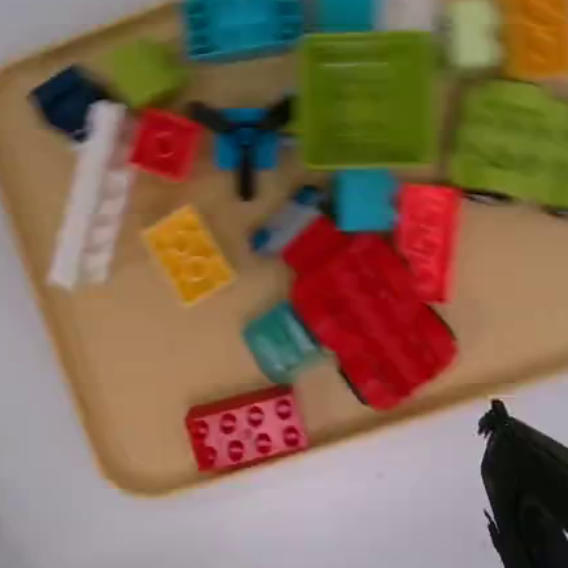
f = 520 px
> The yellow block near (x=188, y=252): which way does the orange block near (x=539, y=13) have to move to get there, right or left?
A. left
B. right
A
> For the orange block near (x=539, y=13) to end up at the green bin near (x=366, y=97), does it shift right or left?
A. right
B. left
B
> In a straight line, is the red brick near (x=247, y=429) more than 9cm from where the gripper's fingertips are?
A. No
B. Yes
B
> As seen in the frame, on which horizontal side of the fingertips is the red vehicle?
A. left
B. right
B
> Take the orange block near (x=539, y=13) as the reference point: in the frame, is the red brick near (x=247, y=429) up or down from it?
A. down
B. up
A
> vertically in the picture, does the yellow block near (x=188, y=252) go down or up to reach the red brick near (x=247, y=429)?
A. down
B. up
A
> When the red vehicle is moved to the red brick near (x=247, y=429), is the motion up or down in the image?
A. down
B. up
A
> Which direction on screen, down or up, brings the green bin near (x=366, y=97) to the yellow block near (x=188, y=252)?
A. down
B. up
A
